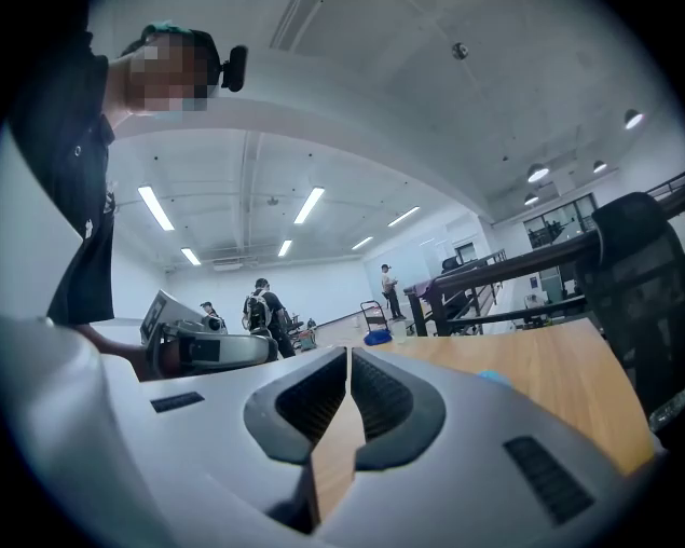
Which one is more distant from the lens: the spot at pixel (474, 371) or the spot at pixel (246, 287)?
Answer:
the spot at pixel (246, 287)
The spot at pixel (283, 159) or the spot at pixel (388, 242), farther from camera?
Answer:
the spot at pixel (388, 242)
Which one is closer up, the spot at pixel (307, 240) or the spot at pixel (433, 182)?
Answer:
the spot at pixel (433, 182)
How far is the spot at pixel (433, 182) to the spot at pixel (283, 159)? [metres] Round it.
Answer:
2.6 m
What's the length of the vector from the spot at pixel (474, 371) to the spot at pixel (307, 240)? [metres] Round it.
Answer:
6.5 m
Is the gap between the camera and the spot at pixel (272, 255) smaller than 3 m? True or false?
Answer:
false
